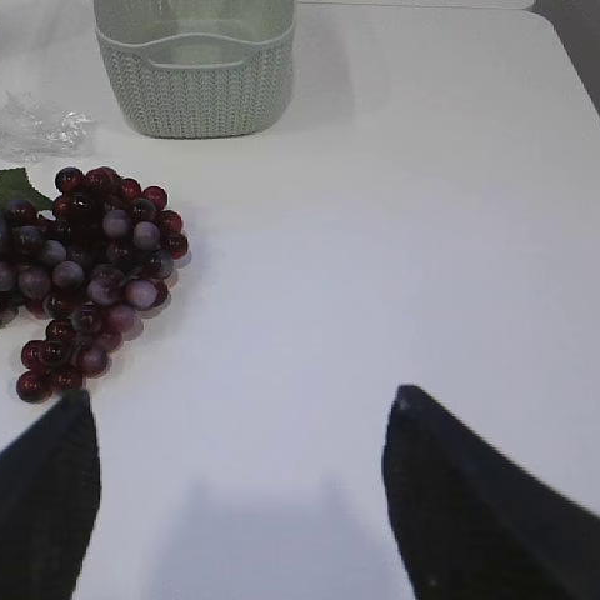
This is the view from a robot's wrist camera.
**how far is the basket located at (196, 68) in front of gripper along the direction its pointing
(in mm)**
366 millimetres

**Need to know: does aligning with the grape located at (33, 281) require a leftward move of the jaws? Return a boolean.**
true

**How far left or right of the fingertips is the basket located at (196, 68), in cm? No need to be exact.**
2 centimetres left

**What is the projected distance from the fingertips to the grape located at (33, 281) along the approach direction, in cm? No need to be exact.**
24 centimetres

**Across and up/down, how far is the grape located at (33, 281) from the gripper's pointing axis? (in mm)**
119 millimetres left, 82 millimetres down

